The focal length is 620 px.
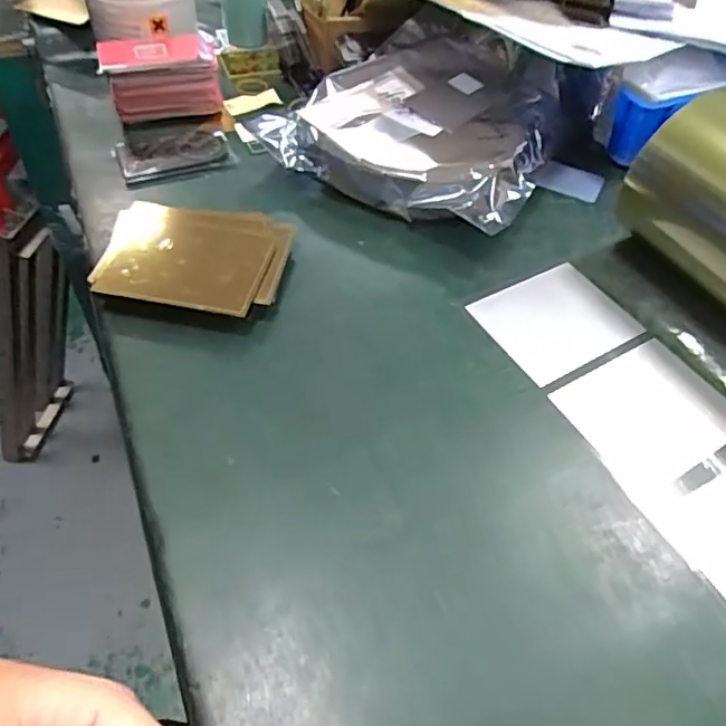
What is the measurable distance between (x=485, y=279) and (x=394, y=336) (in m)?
0.09

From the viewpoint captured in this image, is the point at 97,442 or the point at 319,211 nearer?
the point at 319,211

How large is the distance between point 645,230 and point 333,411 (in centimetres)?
27.8

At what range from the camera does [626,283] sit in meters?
0.45

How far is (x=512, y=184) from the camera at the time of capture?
46.4 centimetres

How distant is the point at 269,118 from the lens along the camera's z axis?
52.0 centimetres

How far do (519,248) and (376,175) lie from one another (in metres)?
0.12

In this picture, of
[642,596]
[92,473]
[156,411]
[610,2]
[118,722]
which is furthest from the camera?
[92,473]

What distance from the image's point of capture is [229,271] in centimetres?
40.8

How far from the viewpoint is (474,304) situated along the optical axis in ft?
1.39

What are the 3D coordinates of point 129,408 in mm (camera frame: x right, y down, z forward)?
(-133, 25, 367)

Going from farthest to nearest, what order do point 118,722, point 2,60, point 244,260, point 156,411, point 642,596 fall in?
point 2,60, point 244,260, point 156,411, point 642,596, point 118,722

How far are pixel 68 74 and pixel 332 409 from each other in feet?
1.54

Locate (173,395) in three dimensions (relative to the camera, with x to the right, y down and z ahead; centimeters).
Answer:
(-11.0, 1.8, 37.4)

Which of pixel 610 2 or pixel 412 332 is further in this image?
pixel 610 2

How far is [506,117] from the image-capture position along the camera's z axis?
0.52 m

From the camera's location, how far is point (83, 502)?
1.13 m

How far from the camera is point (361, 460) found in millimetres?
366

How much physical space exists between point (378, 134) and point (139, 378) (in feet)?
0.86

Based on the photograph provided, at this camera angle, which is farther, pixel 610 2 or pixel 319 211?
pixel 610 2

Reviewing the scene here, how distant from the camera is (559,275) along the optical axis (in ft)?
1.46

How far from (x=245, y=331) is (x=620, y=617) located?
263 mm

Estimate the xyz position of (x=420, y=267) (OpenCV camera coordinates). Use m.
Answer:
(0.042, -0.069, 0.441)
